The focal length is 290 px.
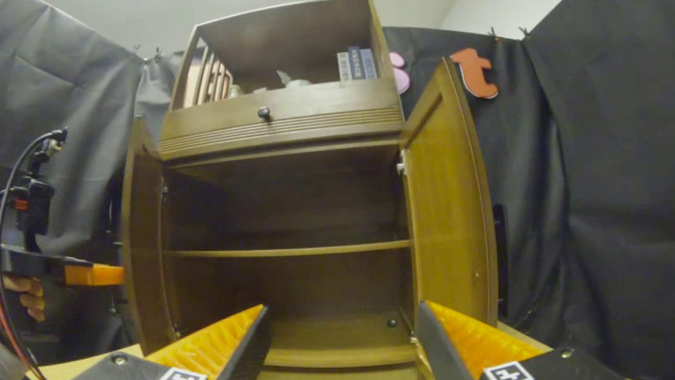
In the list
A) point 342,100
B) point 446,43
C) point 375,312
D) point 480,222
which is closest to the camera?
point 480,222

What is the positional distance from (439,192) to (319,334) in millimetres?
600

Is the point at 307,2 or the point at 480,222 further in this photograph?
the point at 307,2

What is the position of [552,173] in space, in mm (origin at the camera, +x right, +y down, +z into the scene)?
(888, -78, 921)

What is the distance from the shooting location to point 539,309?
0.851 metres

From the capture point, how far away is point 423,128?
403mm

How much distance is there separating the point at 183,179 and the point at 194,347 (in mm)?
643

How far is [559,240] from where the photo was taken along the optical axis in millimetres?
881

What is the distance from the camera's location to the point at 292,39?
0.927m

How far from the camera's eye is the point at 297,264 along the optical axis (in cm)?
85.6

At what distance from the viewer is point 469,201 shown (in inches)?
10.28

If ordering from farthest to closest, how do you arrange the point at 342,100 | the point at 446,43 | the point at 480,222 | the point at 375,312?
the point at 446,43
the point at 375,312
the point at 342,100
the point at 480,222

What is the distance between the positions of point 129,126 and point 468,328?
1.322 metres

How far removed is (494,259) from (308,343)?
61.1cm

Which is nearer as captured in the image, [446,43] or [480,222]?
[480,222]

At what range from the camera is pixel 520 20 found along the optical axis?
1071mm

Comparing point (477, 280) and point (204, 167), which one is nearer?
point (477, 280)

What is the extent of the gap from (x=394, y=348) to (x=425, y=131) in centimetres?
55.8

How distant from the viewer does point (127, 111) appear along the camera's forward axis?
940mm

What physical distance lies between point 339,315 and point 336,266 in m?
0.193

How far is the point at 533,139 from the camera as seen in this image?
0.954m

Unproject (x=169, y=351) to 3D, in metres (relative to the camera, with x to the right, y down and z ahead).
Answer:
(-0.075, 0.081, 0.089)

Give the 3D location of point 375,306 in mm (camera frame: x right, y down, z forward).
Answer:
(122, 428, 843)
